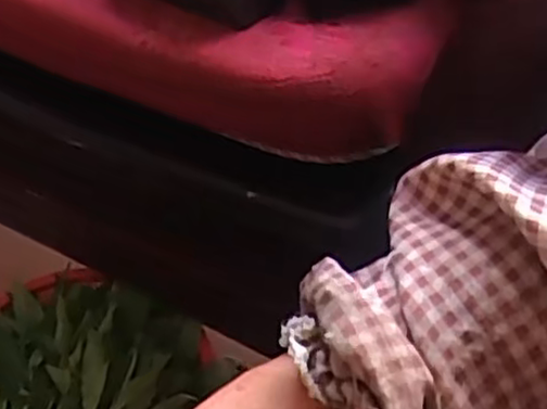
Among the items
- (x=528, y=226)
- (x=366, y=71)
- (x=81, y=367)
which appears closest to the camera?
(x=528, y=226)

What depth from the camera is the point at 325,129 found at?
1.594 ft

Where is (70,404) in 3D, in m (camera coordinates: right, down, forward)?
(-0.166, 0.162, 0.593)

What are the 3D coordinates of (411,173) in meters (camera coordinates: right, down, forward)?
(0.060, -0.014, 0.322)

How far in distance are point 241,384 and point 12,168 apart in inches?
17.88

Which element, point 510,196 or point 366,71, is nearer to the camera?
point 510,196

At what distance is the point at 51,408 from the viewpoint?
2.068ft

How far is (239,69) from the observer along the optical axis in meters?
0.466

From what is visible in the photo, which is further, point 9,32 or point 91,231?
point 91,231

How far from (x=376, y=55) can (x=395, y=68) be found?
0.051 feet

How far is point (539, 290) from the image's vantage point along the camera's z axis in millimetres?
267

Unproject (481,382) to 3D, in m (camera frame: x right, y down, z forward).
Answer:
(0.075, 0.064, 0.268)

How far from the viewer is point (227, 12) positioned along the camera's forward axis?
0.497 metres

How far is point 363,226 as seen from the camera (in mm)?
516

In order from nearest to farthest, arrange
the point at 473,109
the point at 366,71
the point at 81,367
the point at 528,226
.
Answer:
the point at 528,226, the point at 473,109, the point at 366,71, the point at 81,367

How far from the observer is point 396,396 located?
9.54 inches

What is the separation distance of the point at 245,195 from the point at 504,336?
27.1 centimetres

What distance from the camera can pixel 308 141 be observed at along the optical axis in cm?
49.5

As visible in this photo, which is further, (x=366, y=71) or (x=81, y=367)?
(x=81, y=367)

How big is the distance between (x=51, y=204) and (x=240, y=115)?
0.828 feet

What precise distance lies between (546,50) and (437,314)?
12.1 cm

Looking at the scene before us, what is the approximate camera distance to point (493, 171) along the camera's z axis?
0.931ft

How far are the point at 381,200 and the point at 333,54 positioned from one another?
11.0 centimetres
